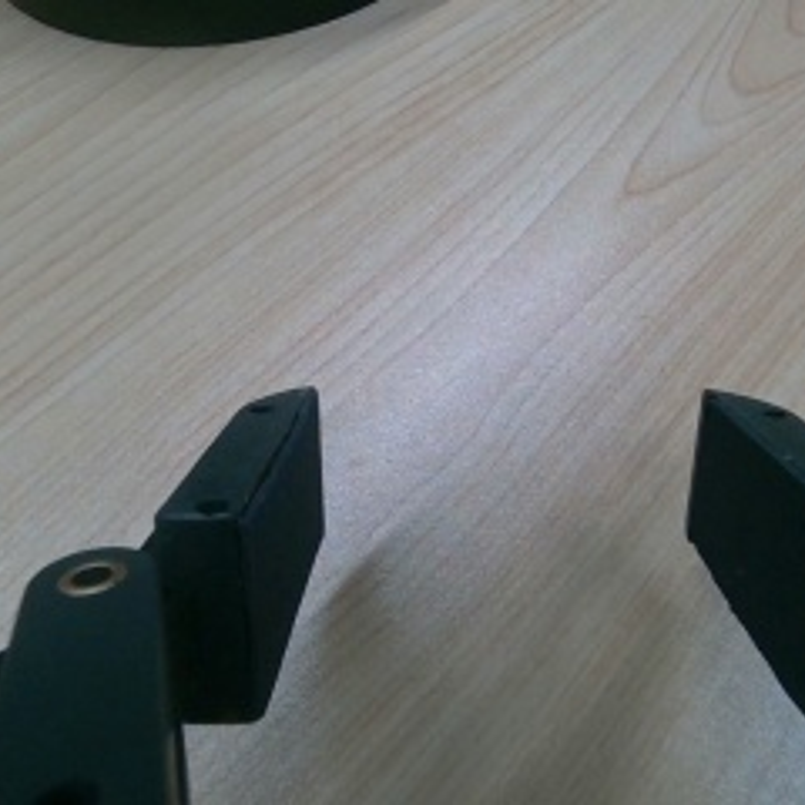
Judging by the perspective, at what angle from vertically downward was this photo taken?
31 degrees
